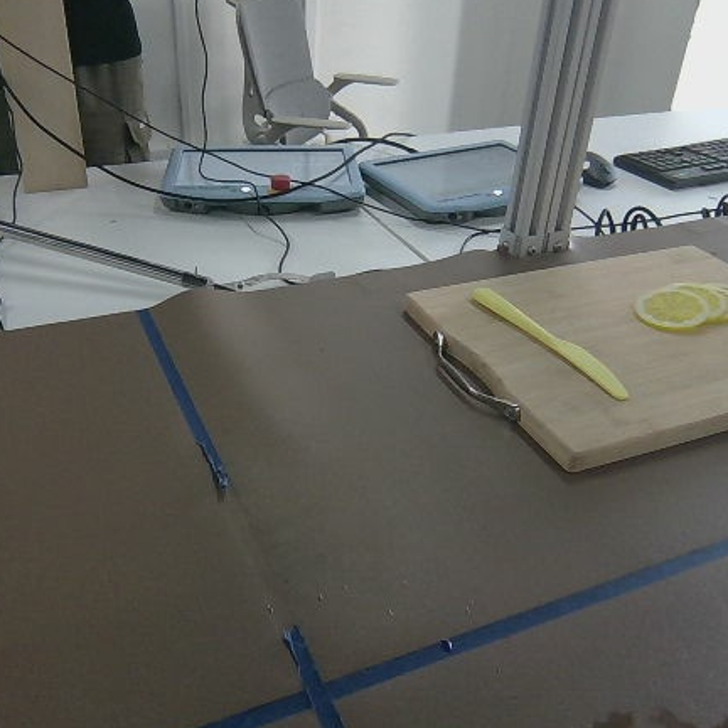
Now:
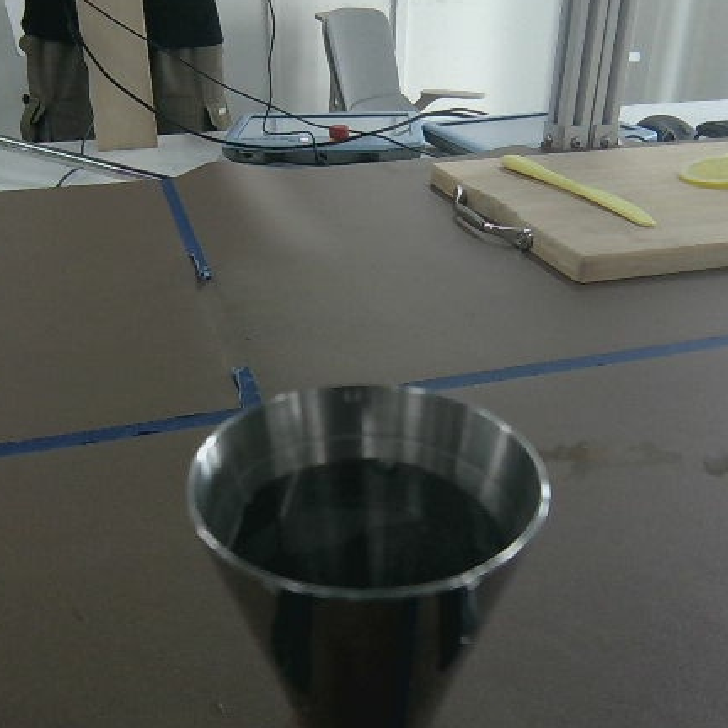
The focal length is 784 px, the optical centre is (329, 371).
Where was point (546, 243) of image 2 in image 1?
[535, 424]
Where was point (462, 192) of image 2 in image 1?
[443, 341]
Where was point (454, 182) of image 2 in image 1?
[432, 325]
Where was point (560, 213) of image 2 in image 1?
[540, 379]
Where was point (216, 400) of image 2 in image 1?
[278, 680]
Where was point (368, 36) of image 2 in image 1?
[281, 22]
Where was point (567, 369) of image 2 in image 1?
[581, 608]
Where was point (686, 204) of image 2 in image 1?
[649, 361]
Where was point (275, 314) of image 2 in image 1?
[303, 538]
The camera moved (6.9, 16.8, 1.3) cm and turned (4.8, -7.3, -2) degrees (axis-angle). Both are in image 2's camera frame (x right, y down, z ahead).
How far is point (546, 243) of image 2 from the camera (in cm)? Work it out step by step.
In image 1: (535, 424)
Lens distortion: small
With the camera's turn undone = (535, 424) rotated by (-4.8, 7.3, 2) degrees = (646, 504)
Parallax in y = 504 − 243 = 261 px
Pixels from centre = 504 − 371 = 133 px
Depth = (focal length × move down − pixels from centre × move ahead) / parallax = (784 × 16.8 − 133 × 1.3) / 261 = (13171.2 − 172.9) / 261 = 12998.3 / 261 = 49.8 cm
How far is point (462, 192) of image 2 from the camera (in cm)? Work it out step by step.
In image 1: (443, 341)
Lens distortion: small
With the camera's turn undone = (443, 341) rotated by (-4.8, 7.3, 2) degrees = (547, 413)
Parallax in y = 413 − 192 = 221 px
Pixels from centre = 413 − 371 = 42 px
Depth = (focal length × move down − pixels from centre × move ahead) / parallax = (784 × 16.8 − 42 × 1.3) / 221 = (13171.2 − 54.6) / 221 = 13116.6 / 221 = 59.4 cm
